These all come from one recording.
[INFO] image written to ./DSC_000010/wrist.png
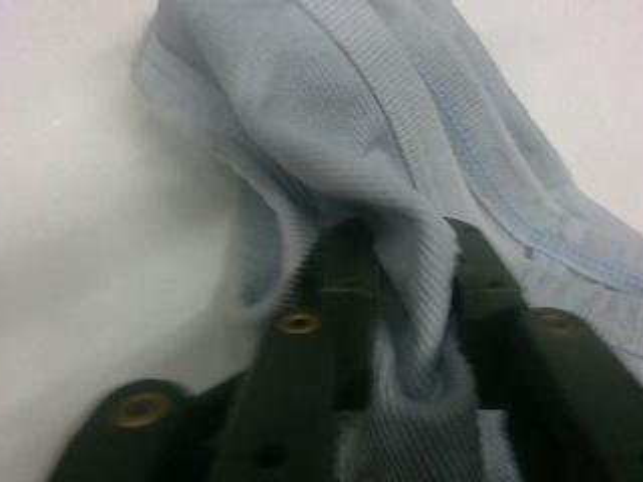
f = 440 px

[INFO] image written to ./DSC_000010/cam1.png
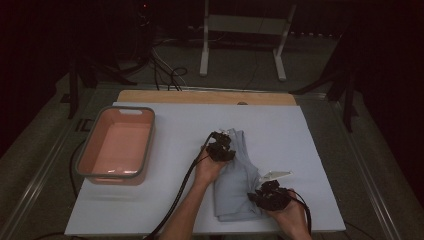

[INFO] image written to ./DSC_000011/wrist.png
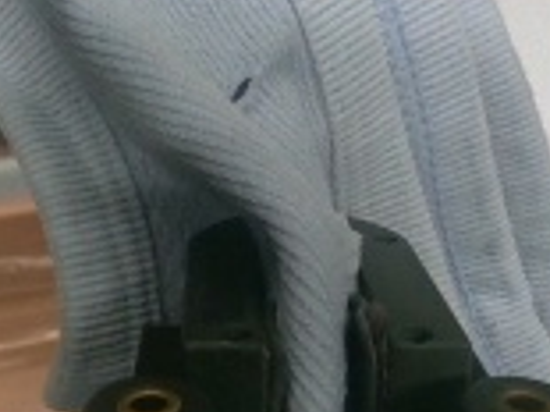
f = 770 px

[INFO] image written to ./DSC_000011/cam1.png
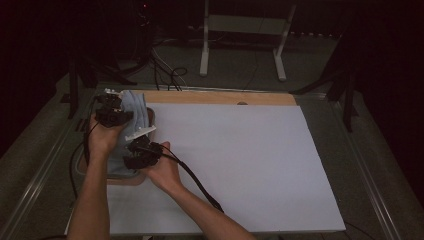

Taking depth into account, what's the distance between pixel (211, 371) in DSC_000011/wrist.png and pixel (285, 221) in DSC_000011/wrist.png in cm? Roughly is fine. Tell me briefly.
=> Somewhere around 2 centimetres.
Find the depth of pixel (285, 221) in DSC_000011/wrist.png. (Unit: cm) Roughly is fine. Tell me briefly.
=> Close to 9 centimetres.
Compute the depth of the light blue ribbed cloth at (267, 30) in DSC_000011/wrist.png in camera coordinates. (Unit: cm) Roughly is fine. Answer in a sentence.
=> The camera is 11 centimetres from the light blue ribbed cloth at (267, 30) in DSC_000011/wrist.png.
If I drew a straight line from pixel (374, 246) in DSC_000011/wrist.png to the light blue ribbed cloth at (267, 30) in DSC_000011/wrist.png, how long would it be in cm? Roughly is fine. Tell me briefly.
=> ~3 centimetres
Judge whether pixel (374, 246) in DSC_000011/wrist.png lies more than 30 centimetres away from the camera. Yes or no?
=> no
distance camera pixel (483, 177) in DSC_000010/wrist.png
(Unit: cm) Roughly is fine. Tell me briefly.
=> Maybe 12 centimetres.
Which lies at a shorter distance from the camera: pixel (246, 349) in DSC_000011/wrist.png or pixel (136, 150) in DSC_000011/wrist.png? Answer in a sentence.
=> Pixel (246, 349) in DSC_000011/wrist.png is the nearer one.
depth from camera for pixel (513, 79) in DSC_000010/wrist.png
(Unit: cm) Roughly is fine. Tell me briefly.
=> Somewhere near 14 centimetres.
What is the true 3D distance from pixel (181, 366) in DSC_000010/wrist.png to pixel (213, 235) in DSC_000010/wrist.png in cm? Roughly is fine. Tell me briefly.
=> About 3 centimetres.
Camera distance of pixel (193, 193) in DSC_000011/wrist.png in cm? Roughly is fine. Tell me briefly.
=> About 10 centimetres.
